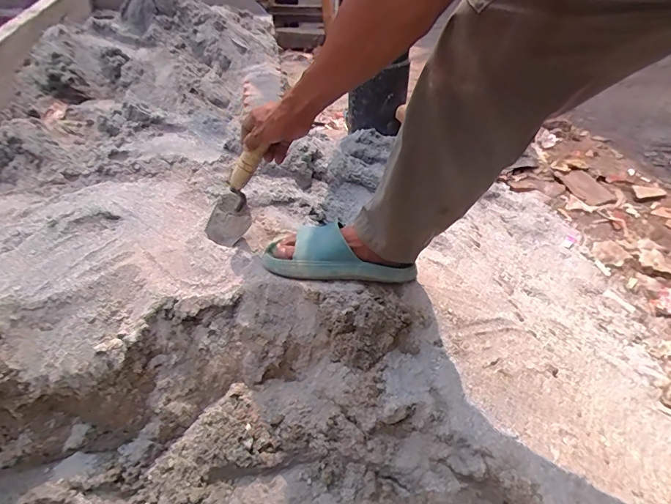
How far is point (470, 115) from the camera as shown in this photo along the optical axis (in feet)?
1.708

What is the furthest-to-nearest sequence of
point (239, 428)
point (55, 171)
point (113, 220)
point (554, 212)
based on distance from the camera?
1. point (554, 212)
2. point (55, 171)
3. point (113, 220)
4. point (239, 428)

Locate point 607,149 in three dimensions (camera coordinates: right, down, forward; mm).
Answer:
(1039, -390, 1619)

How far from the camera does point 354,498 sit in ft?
2.295

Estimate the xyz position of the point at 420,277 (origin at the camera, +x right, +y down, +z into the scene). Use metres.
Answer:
(0.172, 0.051, 0.853)

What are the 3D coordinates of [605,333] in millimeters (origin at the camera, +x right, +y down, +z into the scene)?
(623, 189, 979)

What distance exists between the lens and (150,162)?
97.2 centimetres

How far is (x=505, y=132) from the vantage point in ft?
1.693

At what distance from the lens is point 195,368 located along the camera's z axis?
0.752m

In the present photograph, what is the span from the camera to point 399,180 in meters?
0.635

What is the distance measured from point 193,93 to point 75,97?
1.425 feet

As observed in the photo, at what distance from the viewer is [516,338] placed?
770mm

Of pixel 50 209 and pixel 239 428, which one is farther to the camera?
pixel 50 209

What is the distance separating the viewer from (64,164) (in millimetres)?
942

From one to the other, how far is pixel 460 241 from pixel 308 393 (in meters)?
0.481

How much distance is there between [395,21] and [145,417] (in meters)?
0.742

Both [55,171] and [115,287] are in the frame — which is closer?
[115,287]

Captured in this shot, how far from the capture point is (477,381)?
2.338ft

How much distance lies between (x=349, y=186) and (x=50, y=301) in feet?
2.230

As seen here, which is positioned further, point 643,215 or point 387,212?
point 643,215

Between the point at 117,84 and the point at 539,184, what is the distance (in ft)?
5.366

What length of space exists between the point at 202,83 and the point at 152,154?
85.4 cm

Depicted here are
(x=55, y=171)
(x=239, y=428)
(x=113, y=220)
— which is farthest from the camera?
(x=55, y=171)
